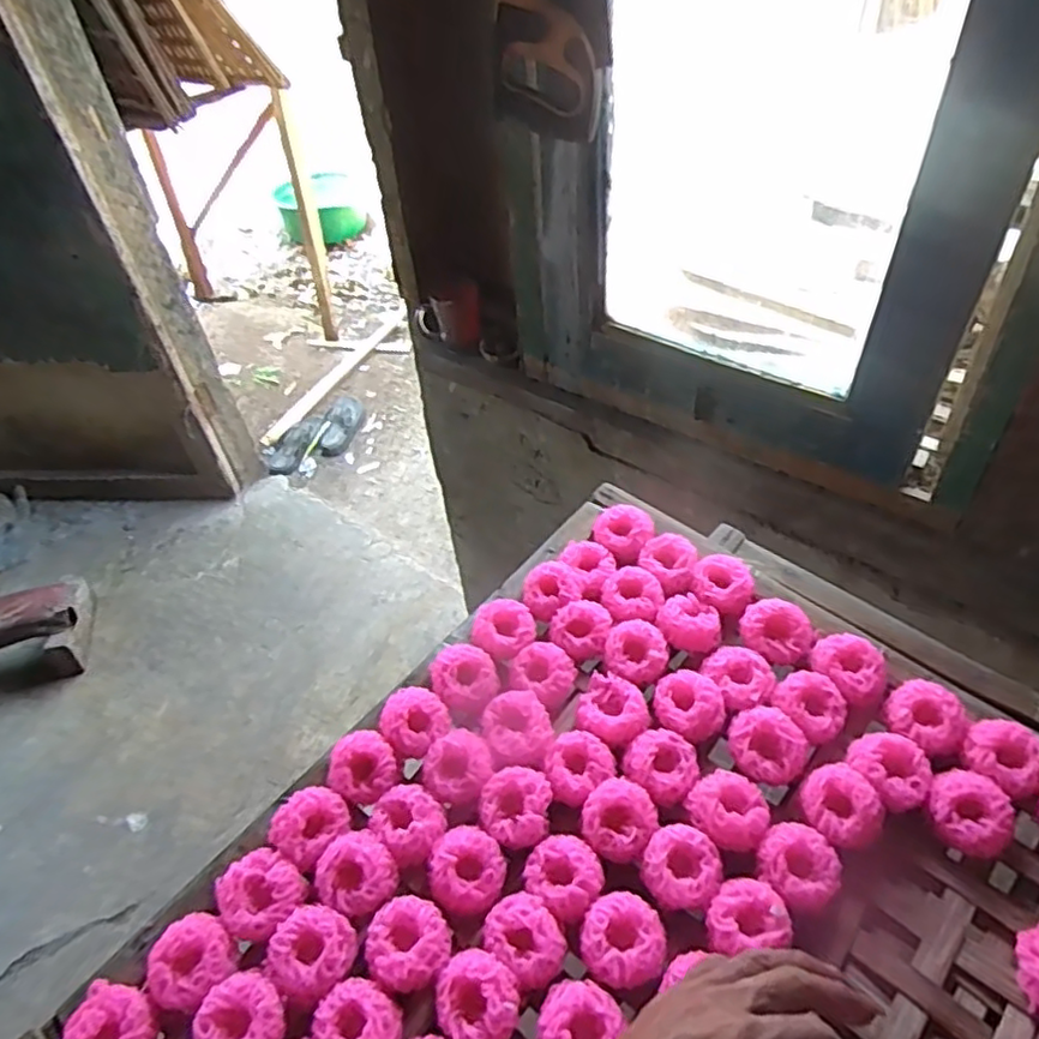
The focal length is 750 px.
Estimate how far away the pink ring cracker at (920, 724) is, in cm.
55.9
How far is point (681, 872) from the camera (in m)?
0.496
